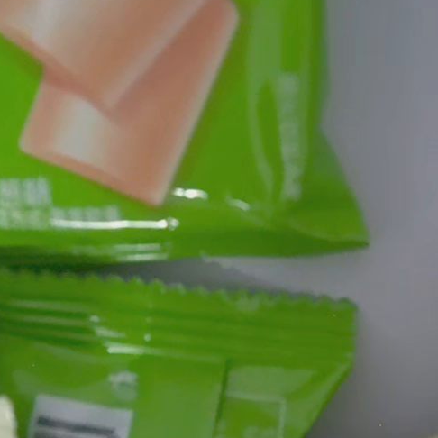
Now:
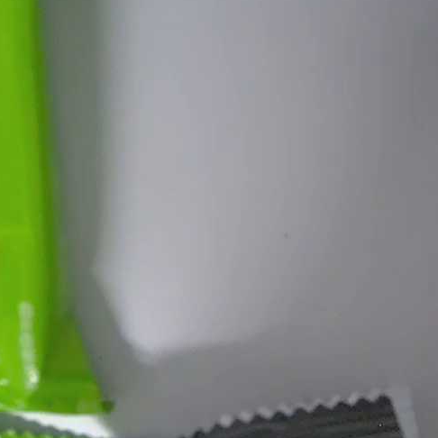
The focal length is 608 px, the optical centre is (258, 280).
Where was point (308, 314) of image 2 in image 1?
out of view
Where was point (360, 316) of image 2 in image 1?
out of view
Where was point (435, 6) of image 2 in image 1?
out of view
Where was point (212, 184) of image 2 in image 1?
out of view
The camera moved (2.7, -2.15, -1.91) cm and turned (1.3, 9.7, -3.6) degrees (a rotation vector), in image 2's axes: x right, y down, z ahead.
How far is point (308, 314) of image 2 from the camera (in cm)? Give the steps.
In image 1: out of view, so can't triangulate
Depth: about 9.8 cm
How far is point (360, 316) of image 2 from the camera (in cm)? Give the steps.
In image 1: out of view, so can't triangulate
Depth: about 9.8 cm
